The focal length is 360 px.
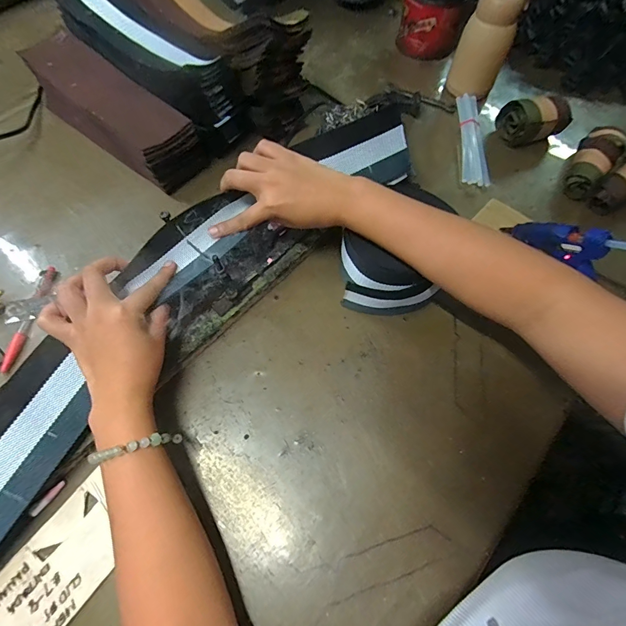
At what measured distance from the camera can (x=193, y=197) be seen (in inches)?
19.82

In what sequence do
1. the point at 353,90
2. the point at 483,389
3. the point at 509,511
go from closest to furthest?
1. the point at 509,511
2. the point at 483,389
3. the point at 353,90

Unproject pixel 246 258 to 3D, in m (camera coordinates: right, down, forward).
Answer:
(-0.080, -0.066, 0.440)

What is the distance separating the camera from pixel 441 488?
349 millimetres

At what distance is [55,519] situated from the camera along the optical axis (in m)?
0.334

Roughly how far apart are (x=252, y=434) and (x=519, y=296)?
11.06 inches

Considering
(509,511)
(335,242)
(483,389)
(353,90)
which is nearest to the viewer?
(509,511)

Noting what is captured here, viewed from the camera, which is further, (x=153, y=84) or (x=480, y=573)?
(x=153, y=84)

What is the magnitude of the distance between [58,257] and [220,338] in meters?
0.245

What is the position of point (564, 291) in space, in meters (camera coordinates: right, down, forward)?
(0.200, -0.017, 0.287)

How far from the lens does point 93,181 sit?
1.694 ft

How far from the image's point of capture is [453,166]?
1.774 ft

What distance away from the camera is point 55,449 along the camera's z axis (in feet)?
1.066

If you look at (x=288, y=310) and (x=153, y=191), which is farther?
(x=153, y=191)

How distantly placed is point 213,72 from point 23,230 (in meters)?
0.322

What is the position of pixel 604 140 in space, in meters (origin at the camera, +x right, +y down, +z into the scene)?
(0.404, -0.239, 0.501)

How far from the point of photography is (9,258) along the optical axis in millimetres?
455

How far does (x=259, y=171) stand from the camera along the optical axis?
1.193 feet

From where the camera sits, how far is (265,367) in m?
0.402

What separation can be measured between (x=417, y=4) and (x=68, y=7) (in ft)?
1.751

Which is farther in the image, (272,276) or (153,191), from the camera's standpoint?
(153,191)

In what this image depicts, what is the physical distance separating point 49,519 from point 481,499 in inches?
15.86

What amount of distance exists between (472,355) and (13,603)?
0.489 meters
